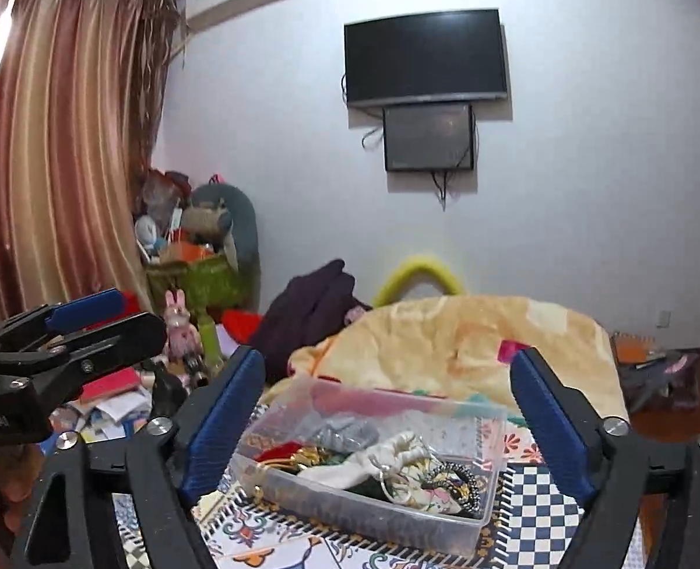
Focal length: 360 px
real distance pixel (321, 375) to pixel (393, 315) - 0.280 m
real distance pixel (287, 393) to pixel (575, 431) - 0.382 m
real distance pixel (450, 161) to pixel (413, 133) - 0.204 m
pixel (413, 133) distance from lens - 1.447 m
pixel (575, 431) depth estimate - 0.075 m
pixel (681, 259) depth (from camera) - 1.188 m
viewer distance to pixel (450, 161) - 1.429 m
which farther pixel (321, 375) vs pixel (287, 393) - pixel (321, 375)
